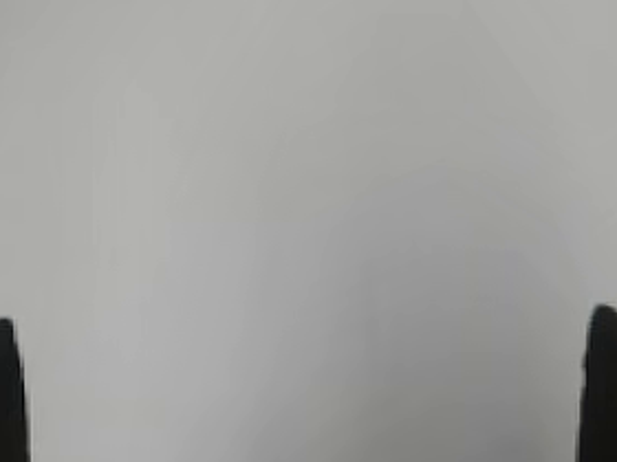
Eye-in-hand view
From the lens, the table at pixel (329, 14) is about 17 inches away.
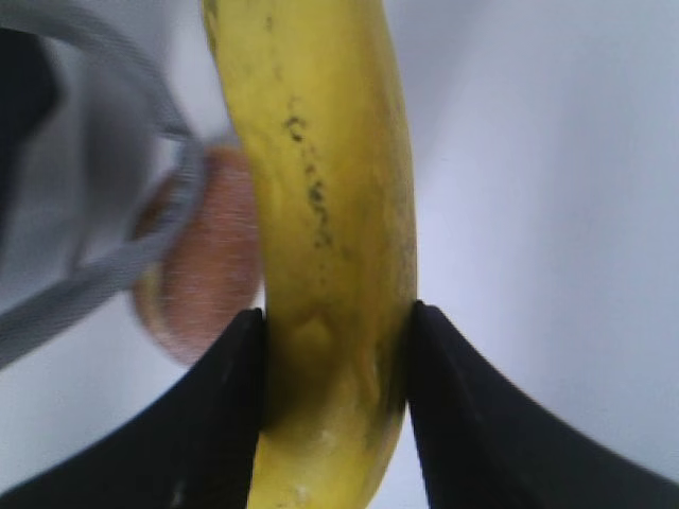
From the lens, the surface at (471, 411) is about 3 inches away.
